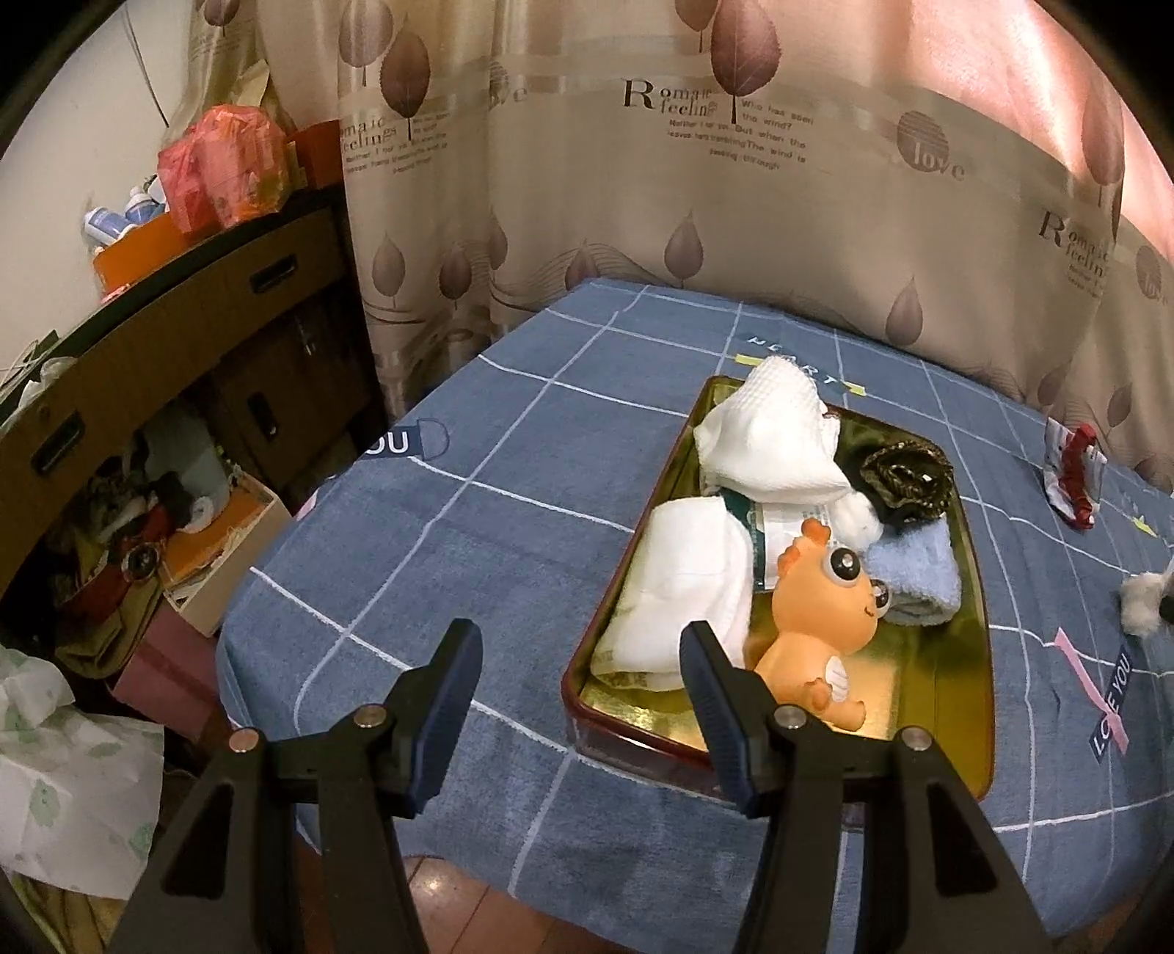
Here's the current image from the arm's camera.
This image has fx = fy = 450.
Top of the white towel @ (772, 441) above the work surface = 79 mm
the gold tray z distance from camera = 166 mm
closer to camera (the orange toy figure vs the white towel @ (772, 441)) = The orange toy figure
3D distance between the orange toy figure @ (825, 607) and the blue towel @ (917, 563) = 86 mm
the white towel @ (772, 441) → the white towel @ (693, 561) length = 75 mm
